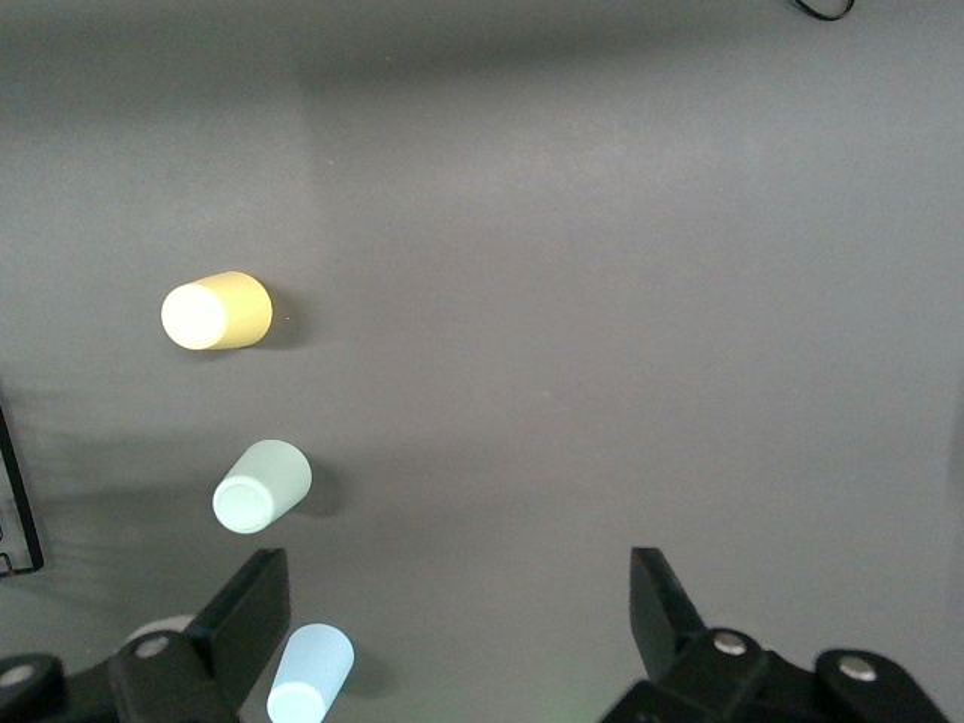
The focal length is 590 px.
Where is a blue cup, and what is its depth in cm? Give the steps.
Pixel: (309, 674)
Endpoints: (277, 666), (340, 687)
Apparent span = √((340 − 277)² + (687 − 666)²) = 66 px
True span ≈ 6.8 cm
Distance from the camera = focal length × true span / apparent span = 590 × 6.8 / 66 = 60.8 cm
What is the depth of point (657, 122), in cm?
55.4
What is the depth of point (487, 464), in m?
0.611
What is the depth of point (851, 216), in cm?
56.9
